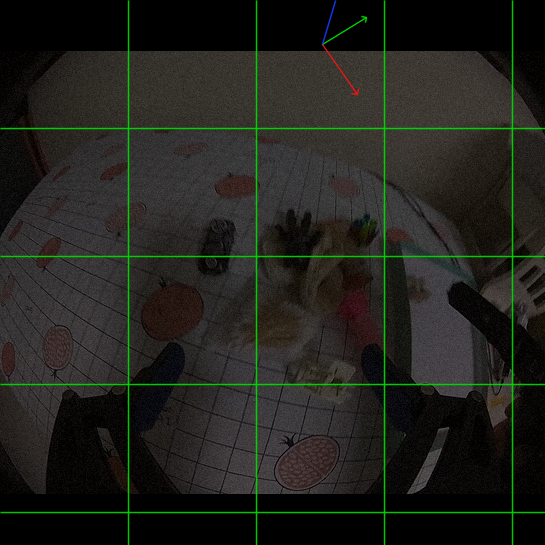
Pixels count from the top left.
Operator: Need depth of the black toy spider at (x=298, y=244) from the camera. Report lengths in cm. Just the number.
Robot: 19.8
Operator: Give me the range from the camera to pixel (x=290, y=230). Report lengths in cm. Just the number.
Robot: 24.2
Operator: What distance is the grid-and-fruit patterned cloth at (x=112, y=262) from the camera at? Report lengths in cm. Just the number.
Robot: 21.1
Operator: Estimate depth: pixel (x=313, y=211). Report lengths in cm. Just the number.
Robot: 29.7
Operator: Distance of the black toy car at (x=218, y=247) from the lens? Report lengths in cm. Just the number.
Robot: 21.4
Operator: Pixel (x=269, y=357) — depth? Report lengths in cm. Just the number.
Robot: 19.5
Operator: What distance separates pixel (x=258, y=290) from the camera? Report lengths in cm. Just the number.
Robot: 22.5
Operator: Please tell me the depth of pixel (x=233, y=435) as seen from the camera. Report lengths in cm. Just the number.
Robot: 15.5
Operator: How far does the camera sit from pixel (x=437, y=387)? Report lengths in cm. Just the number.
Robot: 19.6
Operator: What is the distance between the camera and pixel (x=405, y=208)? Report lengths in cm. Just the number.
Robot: 36.0
